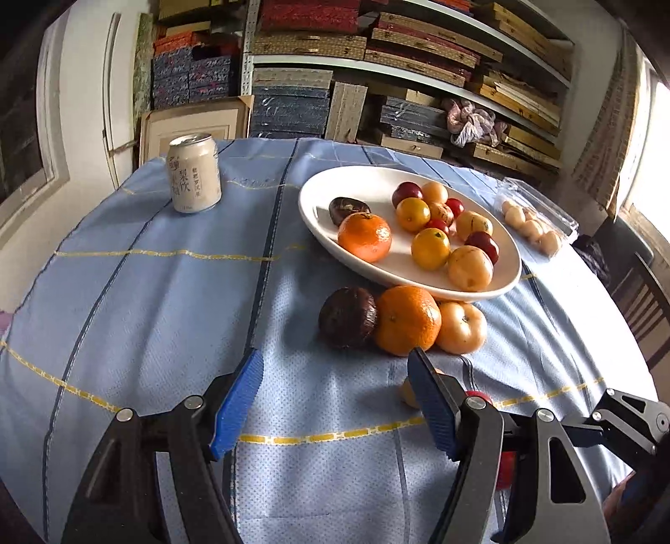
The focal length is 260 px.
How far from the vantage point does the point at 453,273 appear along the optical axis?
21.0cm

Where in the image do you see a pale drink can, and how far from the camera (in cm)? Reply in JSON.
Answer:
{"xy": [194, 173], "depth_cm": 23.3}

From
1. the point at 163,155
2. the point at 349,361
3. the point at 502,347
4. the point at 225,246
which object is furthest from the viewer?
the point at 163,155

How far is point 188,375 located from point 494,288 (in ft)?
0.821

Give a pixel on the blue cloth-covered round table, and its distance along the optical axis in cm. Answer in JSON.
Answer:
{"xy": [146, 314], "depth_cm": 16.2}

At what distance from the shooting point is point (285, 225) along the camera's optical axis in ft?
0.872

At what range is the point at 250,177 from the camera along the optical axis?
35.6 centimetres

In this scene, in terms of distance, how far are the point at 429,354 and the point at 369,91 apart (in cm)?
142.2

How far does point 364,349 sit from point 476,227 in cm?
19.4

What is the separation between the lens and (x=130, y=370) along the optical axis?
12.7 cm

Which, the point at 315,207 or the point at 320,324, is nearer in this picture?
the point at 320,324

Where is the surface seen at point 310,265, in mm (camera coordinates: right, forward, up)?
(-22, 222, 16)

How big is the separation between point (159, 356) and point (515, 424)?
19.8 centimetres

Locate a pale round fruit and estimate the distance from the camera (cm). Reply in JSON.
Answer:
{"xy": [461, 327], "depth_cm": 16.1}

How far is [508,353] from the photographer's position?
0.181m

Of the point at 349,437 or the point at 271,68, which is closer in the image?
the point at 349,437

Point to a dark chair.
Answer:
(641, 301)

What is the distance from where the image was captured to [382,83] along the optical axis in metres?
1.038

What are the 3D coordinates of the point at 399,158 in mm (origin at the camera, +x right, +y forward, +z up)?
(151, 551, 301)

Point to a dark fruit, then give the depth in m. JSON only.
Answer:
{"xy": [346, 317], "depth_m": 0.150}

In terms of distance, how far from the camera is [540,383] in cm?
15.9

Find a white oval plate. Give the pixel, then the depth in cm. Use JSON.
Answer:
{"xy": [377, 180], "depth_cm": 34.0}

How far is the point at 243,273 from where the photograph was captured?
208mm
